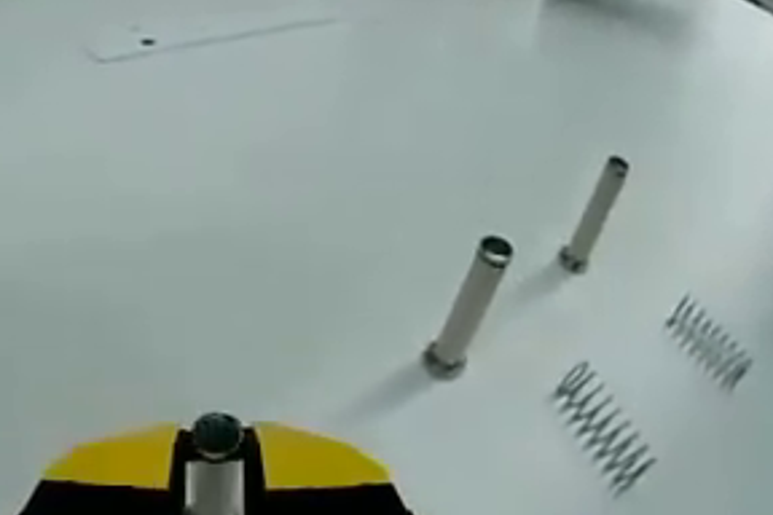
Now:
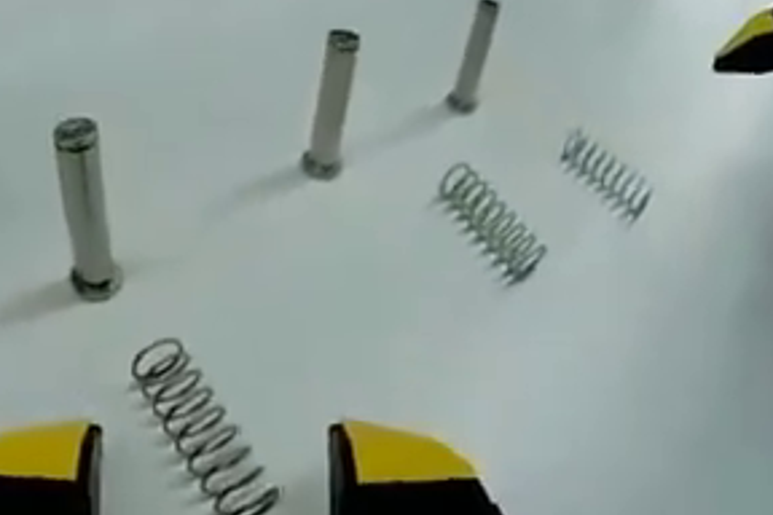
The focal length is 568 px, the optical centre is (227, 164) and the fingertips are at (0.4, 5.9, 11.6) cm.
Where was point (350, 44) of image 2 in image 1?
[496, 254]
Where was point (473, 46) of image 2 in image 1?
[594, 208]
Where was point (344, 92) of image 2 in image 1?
[485, 299]
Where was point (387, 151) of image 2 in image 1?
[505, 328]
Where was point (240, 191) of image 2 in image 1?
[364, 397]
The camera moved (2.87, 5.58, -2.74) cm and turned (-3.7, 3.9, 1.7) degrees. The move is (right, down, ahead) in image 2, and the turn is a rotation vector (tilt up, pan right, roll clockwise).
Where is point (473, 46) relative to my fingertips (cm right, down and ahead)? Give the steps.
Same point in image 1: (594, 208)
Lens distortion: too large to triangulate
Depth by eye: about 25.4 cm
Right of the camera: about 12.0 cm
Down from the camera: about -5.7 cm
From the fingertips = (right, down, depth) - fingertips = (12.0, -5.7, 25.4) - (0.4, 5.9, 11.6) = (11.6, -11.6, 13.8) cm
Between the fingers? no
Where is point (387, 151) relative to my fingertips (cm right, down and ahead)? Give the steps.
Same point in image 1: (505, 328)
Lens distortion: too large to triangulate
Depth by eye: about 24.0 cm
Right of the camera: about 7.0 cm
Down from the camera: about -0.6 cm
From the fingertips = (right, down, depth) - fingertips = (7.0, -0.6, 24.0) - (0.4, 5.9, 11.6) = (6.6, -6.5, 12.4) cm
Between the fingers? no
